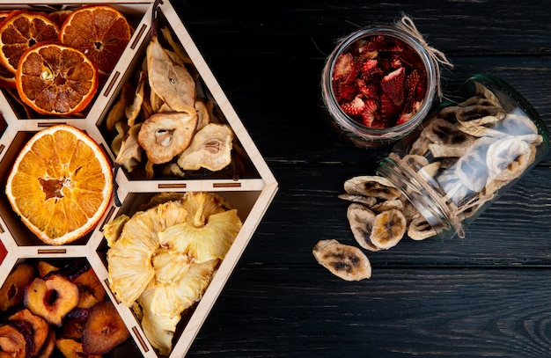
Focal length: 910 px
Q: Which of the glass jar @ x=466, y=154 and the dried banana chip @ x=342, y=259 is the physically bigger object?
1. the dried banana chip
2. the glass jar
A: 2
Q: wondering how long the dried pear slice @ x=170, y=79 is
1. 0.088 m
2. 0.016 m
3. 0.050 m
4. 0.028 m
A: 3
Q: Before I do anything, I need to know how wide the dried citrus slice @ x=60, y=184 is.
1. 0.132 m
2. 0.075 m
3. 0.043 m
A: 2
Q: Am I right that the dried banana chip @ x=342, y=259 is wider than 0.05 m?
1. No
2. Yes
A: 1
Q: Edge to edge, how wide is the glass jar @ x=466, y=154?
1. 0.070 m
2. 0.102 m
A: 1
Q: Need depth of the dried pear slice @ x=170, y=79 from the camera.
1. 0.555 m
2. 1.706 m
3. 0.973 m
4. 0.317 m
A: 1
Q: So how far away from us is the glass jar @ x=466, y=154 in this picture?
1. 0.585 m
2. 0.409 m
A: 1
